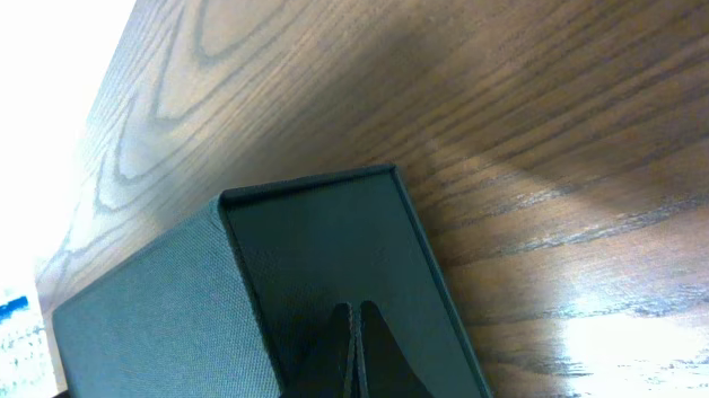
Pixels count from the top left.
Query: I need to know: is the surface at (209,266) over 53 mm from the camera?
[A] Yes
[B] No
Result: A
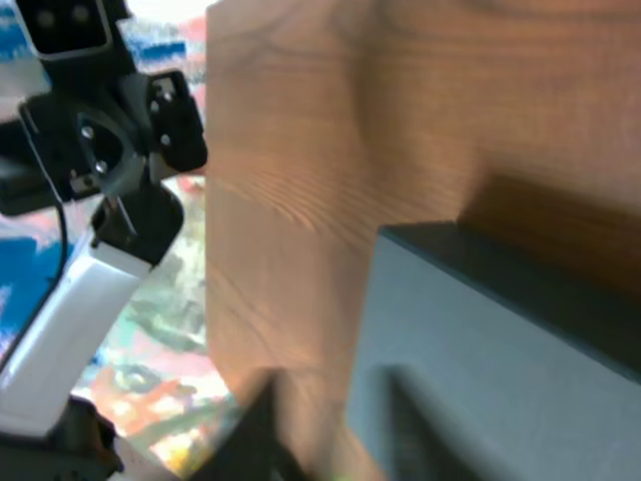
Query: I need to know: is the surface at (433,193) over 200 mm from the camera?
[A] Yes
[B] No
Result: A
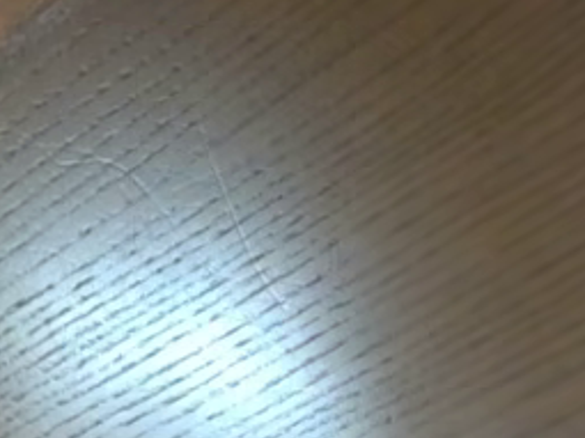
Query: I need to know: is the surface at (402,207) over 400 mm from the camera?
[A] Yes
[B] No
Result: B
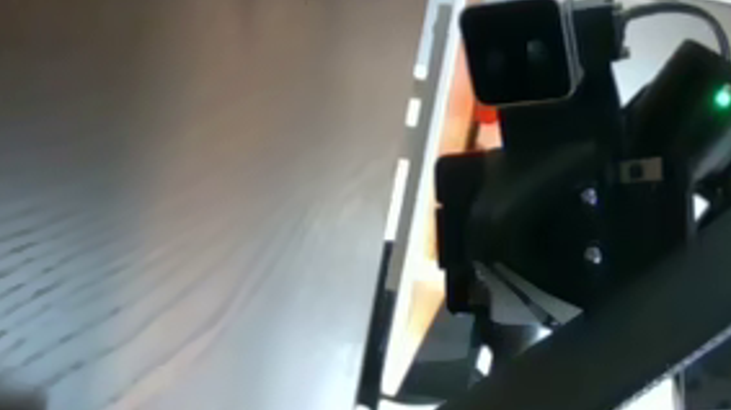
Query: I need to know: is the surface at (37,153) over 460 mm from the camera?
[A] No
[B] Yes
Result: A
